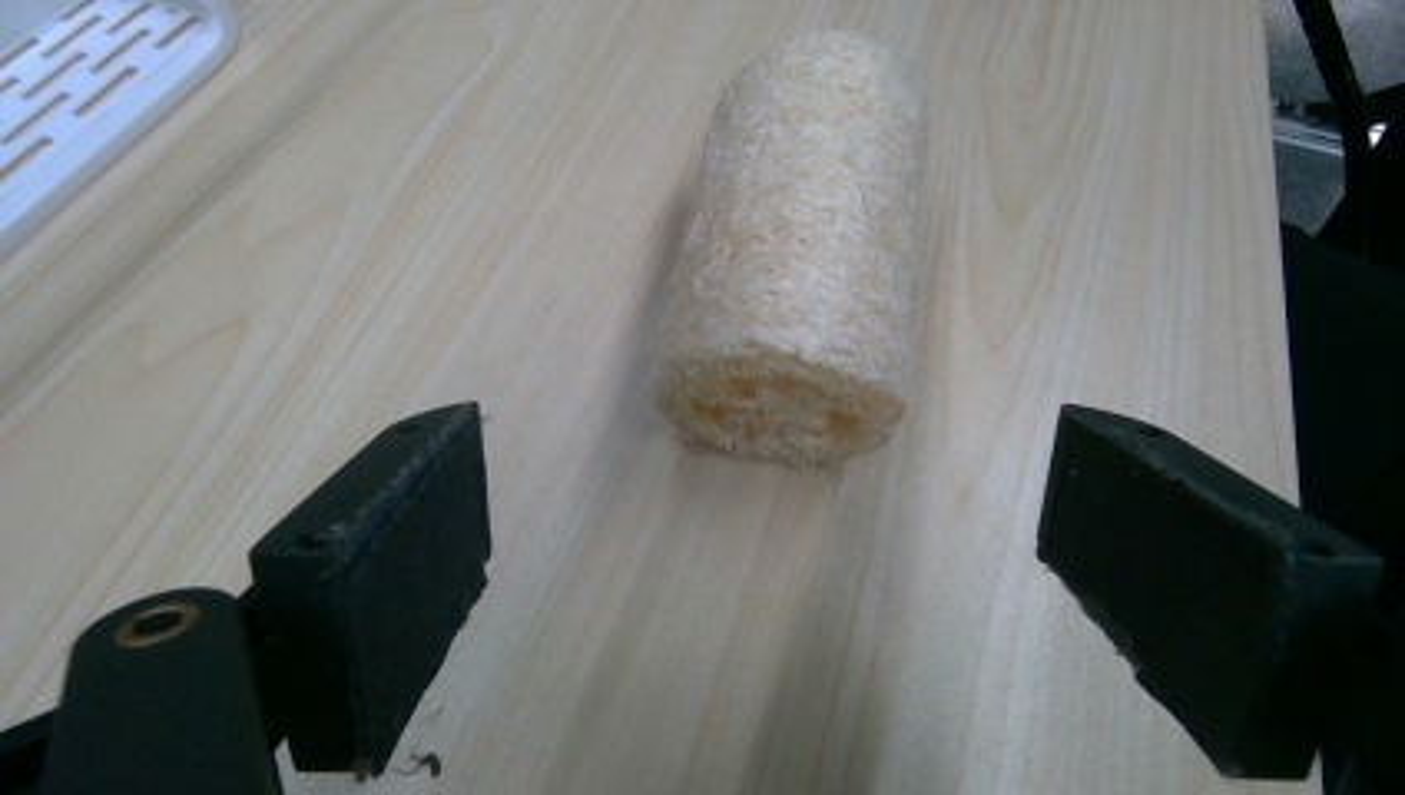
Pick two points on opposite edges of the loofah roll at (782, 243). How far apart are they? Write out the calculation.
True span ≈ 4.4 cm
Opposite edges: (685, 229), (918, 264)
Span in the image = √((918 − 685)² + (264 − 229)²) = 236 px
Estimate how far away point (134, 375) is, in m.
0.16
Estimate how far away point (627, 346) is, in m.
0.17
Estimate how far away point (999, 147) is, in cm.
20.3
